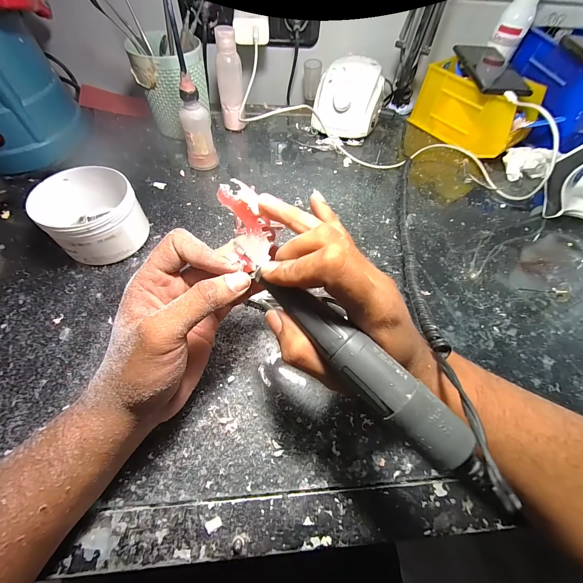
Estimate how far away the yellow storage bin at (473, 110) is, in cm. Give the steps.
Edges: (420, 88), (529, 131)
Physical span ≈ 19.7 cm
Span in pixels = √((529 − 420)² + (131 − 88)²) = 117 px
Focal length ≈ 270 px
Distance from the camera = focal length × physical span / span in pixels = 270 × 19.7 / 117 = 45.5 cm
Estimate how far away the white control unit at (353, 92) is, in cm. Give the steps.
Edges: (350, 55), (350, 139)
Physical span ≈ 14.1 cm
Span in pixels = 139 − 55 = 84 px
Distance from the camera = focal length × physical span / span in pixels = 270 × 14.1 / 84 = 45.3 cm
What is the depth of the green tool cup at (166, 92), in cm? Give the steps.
Edges: (154, 31), (182, 140)
Physical span ≈ 16.6 cm
Span in pixels = √((182 − 154)² + (140 − 31)²) = 113 px
Distance from the camera = focal length × physical span / span in pixels = 270 × 16.6 / 113 = 39.7 cm
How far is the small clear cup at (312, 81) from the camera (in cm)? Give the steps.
Edges: (311, 58), (309, 103)
Physical span ≈ 7.9 cm
Span in pixels = √((311 − 309)² + (103 − 58)²) = 45 px
Distance from the camera = focal length × physical span / span in pixels = 270 × 7.9 / 45 = 47.4 cm
